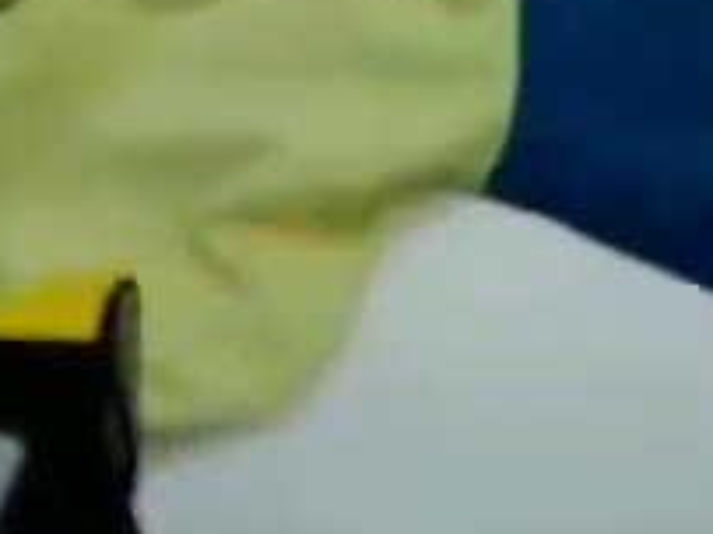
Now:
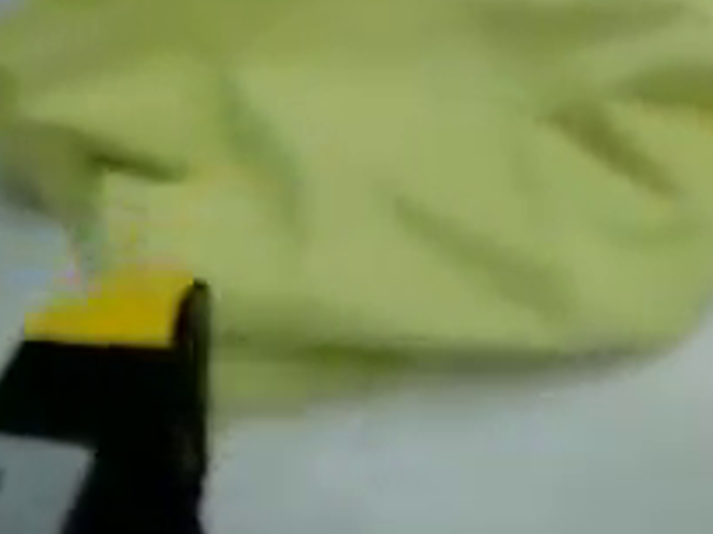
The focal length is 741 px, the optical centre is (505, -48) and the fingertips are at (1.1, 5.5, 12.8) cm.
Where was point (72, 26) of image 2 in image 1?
out of view
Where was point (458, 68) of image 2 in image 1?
[118, 208]
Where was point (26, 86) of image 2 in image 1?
out of view
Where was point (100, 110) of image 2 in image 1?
out of view
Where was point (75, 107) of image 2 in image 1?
out of view
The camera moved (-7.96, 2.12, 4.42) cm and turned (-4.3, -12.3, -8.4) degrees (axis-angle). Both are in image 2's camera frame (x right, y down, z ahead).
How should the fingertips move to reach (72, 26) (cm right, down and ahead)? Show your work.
In image 1: out of view, so can't triangulate
Depth ≈ 21.5 cm
Right of the camera ≈ -14.4 cm
Down from the camera ≈ 2.5 cm
Offset = (right, down, depth) - fingertips = (-14.4, 2.5, 21.5) - (1.1, 5.5, 12.8) = (-15.5, -3.0, 8.7) cm
Would closing now pinch that exact spot? no
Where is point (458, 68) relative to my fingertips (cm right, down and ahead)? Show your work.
In image 1: (118, 208)
Lens distortion: too large to triangulate
Depth ≈ 20.9 cm
Right of the camera = (x - centre x) · depth / focal length = (458 - 505) · 20.9 / 741 = -1.3 cm
Down from the camera = (y - centre y) · depth / focal length = (68 - (-48)) · 20.9 / 741 = 3.3 cm
Offset = (right, down, depth) - fingertips = (-1.3, 3.3, 20.9) - (1.1, 5.5, 12.8) = (-2.4, -2.2, 8.1) cm
Would closing now pinch that exact spot? no
